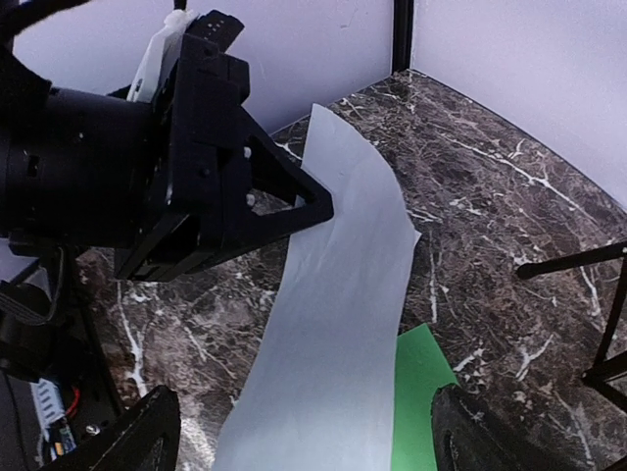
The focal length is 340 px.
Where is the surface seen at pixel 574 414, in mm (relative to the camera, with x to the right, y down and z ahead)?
(282, 185, 237)

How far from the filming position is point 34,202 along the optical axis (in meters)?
0.079

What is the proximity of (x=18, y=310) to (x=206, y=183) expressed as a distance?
284 mm

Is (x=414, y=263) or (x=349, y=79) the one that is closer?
(x=414, y=263)

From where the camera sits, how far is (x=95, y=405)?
0.290 meters

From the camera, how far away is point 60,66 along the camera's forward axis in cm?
29.9

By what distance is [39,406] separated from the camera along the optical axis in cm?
29.0

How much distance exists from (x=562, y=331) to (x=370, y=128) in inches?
15.67

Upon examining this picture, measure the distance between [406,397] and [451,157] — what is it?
0.341m

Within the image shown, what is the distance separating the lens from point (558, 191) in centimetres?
39.9

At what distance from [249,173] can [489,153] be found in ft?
1.504

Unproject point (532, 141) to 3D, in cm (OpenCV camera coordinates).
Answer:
(38.5, -16.0, 46.3)

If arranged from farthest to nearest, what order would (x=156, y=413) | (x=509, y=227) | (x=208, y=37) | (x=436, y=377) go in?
(x=509, y=227) > (x=436, y=377) > (x=208, y=37) > (x=156, y=413)

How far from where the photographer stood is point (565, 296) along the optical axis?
0.312m

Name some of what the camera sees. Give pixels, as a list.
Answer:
- white sheet (343,295)

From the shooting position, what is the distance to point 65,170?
8.3 centimetres

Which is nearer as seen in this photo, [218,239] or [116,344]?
[218,239]

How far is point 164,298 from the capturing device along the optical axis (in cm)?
37.0
